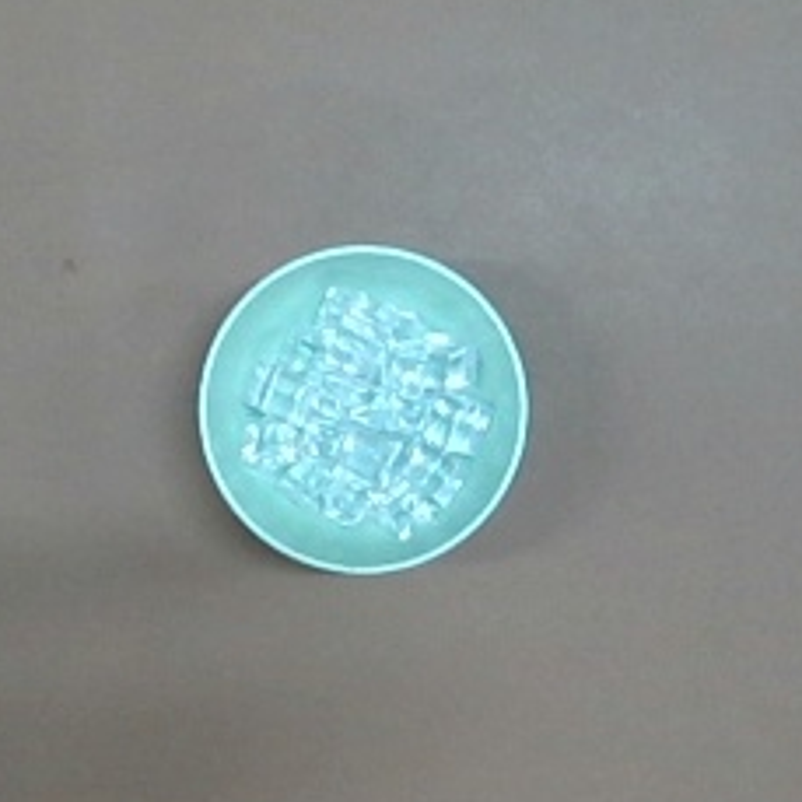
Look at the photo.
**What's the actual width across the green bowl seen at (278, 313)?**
135 mm

